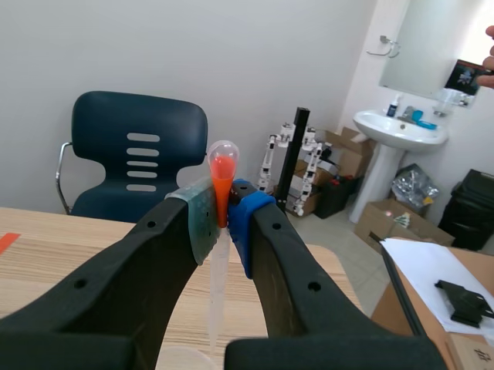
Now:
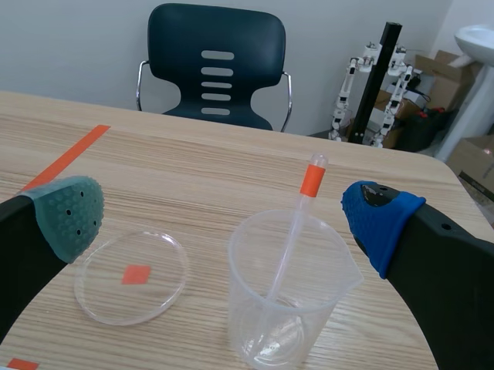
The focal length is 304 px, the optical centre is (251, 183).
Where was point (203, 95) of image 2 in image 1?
[128, 173]
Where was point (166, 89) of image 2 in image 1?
[90, 167]
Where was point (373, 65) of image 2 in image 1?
[289, 142]
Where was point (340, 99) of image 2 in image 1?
[263, 169]
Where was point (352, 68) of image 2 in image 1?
[271, 144]
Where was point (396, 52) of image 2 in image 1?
[307, 131]
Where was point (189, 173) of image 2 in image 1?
hidden
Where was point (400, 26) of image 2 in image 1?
[308, 111]
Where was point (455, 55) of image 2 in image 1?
[356, 131]
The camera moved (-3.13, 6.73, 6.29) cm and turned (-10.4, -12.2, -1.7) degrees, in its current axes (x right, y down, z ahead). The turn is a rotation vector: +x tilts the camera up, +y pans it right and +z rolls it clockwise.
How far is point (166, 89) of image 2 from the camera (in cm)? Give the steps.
In image 1: (90, 167)
Lens distortion: small
Without the rotation = (90, 167) rotated by (10.4, 12.2, 1.7) degrees = (164, 110)
Disparity in y = 110 - 89 = 21 px
Pixels from centre = 110 - 183 = -73 px
Depth = (focal length · move down - pixels from centre · move ahead) / disparity = (304 · 6.73 - (-73) · 6.29) / 21 = (2045.92 - (-459.17)) / 21 = 2505.09 / 21 = 119.3 cm
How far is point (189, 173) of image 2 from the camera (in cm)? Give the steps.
In image 1: hidden, so can't triangulate
Estimated depth ≈ 38.8 cm
